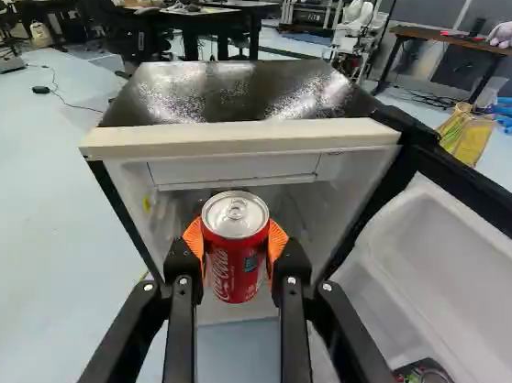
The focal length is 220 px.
> the red soda can how wide
A rough figure will do.
I'd put it at 39 mm.
> If I'm looking through this camera, how far away is the red soda can? A rough figure will do.
146 mm or so.
